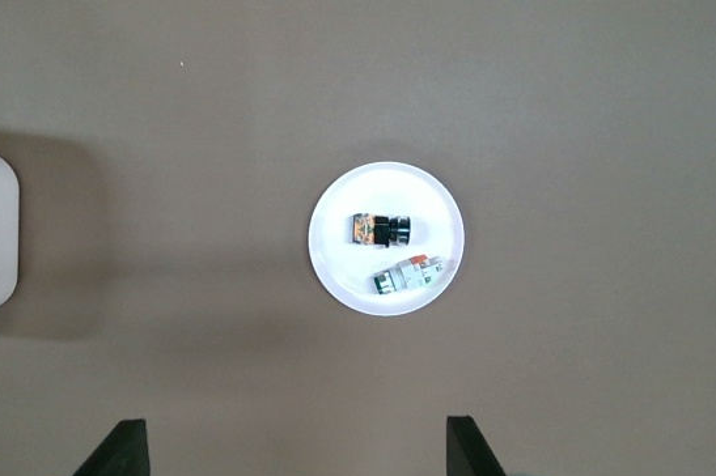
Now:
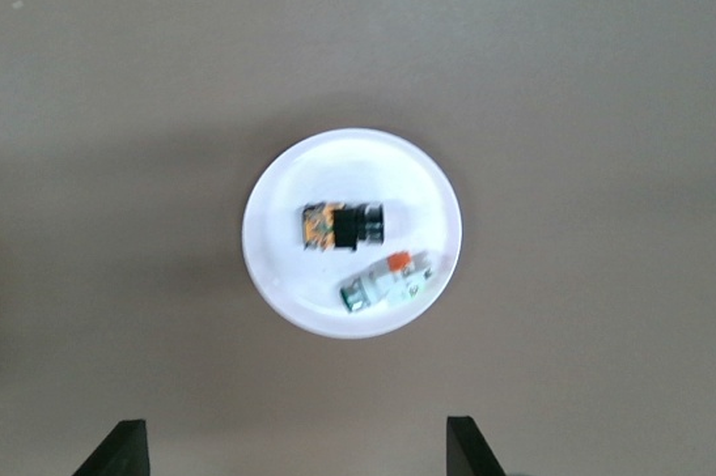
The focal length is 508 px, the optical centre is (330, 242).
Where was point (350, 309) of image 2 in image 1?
[380, 291]
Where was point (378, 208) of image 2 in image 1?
[407, 219]
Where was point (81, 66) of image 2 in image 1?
[216, 105]
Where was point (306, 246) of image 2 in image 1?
[354, 241]
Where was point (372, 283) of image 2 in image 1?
[398, 272]
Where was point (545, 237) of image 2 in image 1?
[524, 253]
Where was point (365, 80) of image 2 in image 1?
[404, 132]
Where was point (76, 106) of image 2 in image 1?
[207, 131]
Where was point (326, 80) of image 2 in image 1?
[378, 130]
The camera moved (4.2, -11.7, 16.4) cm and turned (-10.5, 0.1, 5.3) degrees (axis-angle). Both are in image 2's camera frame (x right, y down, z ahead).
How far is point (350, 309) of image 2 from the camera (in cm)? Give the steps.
Match in image 1: (380, 291)
Lens distortion: small
Corrected for the turn = (380, 291) rotated by (10.5, -0.1, -5.3) degrees = (379, 193)
Parallax in y = 193 - 309 = -116 px
Pixels from centre = 193 - 242 = -49 px
Depth = (focal length × move down - pixels from centre × move ahead) / parallax = (508 × (-11.7) - (-49) × 16.4) / (-116) = (-5943.6 - (-803.6)) / (-116) = -5140 / (-116) = 44.3 cm
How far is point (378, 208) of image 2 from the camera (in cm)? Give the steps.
Match in image 1: (407, 219)
Lens distortion: small
Corrected for the turn = (407, 219) rotated by (10.5, -0.1, -5.3) degrees = (401, 117)
Parallax in y = 117 - 208 = -91 px
Pixels from centre = 117 - 242 = -125 px
Depth = (focal length × move down - pixels from centre × move ahead) / parallax = (508 × (-11.7) - (-125) × 16.4) / (-91) = (-5943.6 - (-2050)) / (-91) = -3893.6 / (-91) = 42.8 cm
